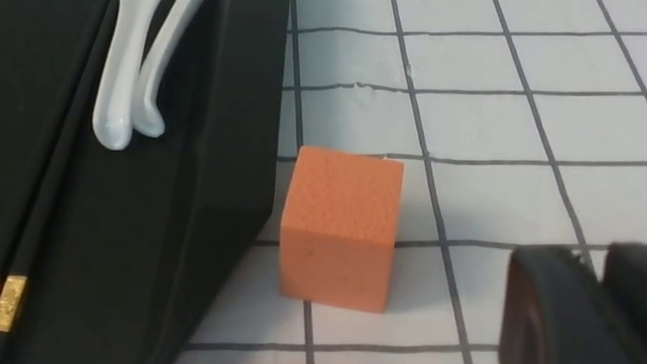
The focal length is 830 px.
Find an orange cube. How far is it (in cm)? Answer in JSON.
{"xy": [340, 216], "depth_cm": 24.3}
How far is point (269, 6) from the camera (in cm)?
33.5
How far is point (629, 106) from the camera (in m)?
0.33
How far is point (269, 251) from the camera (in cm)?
27.5
